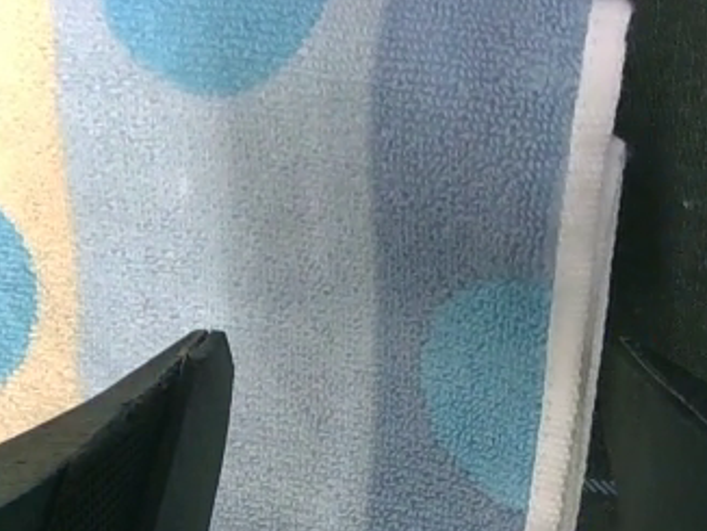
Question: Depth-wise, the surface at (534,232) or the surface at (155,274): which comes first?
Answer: The surface at (534,232)

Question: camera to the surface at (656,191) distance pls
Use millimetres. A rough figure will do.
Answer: 155 millimeters

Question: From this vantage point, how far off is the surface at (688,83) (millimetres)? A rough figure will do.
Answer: 150 millimeters

